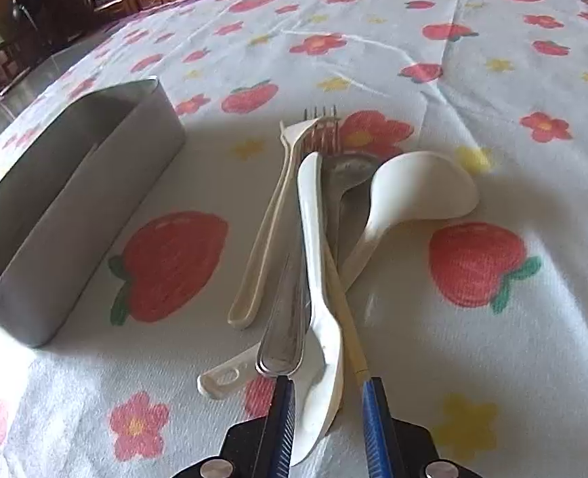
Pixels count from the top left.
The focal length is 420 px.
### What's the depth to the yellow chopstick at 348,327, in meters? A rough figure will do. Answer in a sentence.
Looking through the camera, the yellow chopstick at 348,327 is about 0.16 meters away.

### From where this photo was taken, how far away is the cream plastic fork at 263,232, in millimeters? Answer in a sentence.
The z-distance from the camera to the cream plastic fork at 263,232 is 222 millimeters.

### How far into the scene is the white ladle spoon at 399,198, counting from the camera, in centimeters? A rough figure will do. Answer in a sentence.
The camera is separated from the white ladle spoon at 399,198 by 19 centimeters.

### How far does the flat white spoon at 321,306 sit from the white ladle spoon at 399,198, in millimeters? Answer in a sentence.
A string stretched from the white ladle spoon at 399,198 to the flat white spoon at 321,306 would measure 62 millimeters.

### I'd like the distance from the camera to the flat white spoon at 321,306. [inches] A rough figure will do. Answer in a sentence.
Looking through the camera, the flat white spoon at 321,306 is about 7 inches away.

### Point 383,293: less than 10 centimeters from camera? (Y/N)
N

